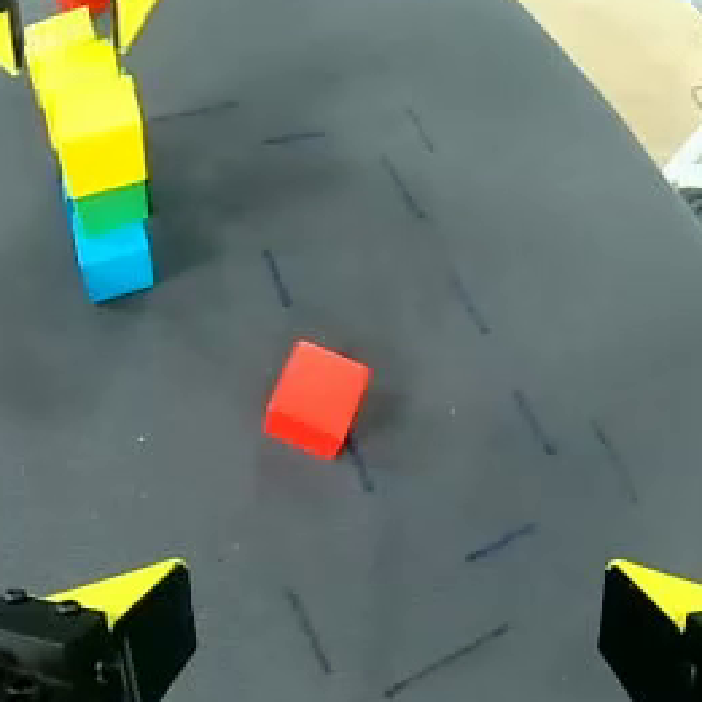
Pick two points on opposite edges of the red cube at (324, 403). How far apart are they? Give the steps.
Physical span: about 3.0 cm
Endpoints: (277, 383), (353, 416)
Span in the image = sqrt((353 - 277)^2 + (416 - 383)^2) = 83 px
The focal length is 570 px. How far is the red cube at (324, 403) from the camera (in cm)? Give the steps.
Depth = focal length * physical span / span in the image = 570 * 3.0 / 83 = 20.6 cm
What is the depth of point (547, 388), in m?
0.268
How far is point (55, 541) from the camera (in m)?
0.178
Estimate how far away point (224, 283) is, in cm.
24.3
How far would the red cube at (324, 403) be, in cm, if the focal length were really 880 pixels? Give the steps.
Depth = focal length * physical span / span in the image = 880 * 3.0 / 83 = 31.8 cm
